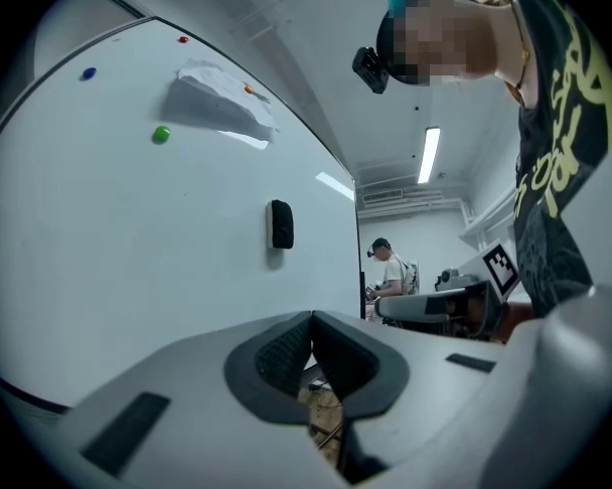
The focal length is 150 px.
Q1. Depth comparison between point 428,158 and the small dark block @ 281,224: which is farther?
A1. point 428,158

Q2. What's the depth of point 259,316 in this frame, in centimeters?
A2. 27.6

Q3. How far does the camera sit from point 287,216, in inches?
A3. 12.9

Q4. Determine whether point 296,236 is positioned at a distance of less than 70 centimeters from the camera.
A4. yes

